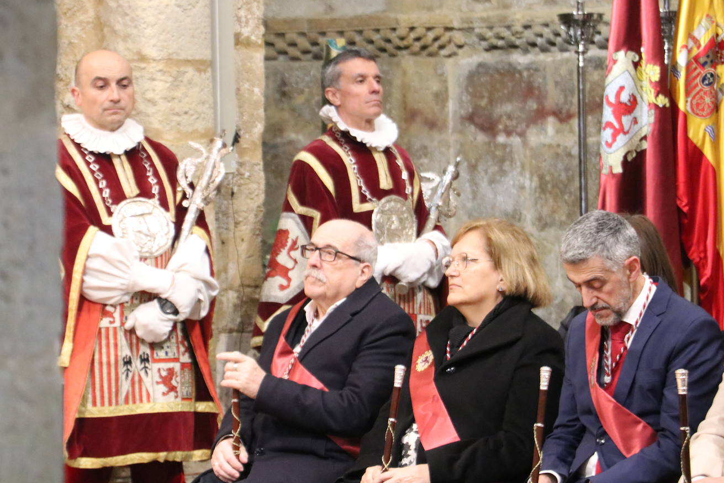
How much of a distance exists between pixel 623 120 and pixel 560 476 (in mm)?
2654

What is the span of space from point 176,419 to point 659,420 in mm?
2564

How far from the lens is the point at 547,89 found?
37.6 feet

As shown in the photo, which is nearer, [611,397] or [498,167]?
[611,397]

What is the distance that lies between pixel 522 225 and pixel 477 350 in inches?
212

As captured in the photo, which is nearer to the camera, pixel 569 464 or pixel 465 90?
pixel 569 464

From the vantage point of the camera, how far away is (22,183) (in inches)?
79.8

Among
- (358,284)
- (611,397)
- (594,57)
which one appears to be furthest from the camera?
(594,57)

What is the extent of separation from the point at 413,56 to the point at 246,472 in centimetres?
546

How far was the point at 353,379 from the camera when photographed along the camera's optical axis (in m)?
6.67

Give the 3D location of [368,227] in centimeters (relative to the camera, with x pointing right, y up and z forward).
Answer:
(2, 5, 841)

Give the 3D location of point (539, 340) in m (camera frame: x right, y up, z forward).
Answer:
(0.49, -0.27, 6.27)

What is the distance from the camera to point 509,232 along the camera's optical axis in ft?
21.6

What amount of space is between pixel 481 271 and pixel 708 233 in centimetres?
198

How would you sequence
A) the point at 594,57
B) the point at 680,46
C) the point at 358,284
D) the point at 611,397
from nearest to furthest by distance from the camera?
the point at 611,397
the point at 358,284
the point at 680,46
the point at 594,57

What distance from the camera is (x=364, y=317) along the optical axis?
22.4 feet

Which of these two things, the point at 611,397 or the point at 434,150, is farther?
the point at 434,150

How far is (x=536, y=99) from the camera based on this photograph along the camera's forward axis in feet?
37.9

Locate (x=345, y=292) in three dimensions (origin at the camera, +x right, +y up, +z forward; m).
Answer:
(-0.05, -0.15, 6.93)

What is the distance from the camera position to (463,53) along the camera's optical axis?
11.9 m

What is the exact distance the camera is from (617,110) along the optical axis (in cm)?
846

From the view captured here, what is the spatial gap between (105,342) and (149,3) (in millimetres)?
1519

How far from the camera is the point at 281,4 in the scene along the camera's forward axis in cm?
1211
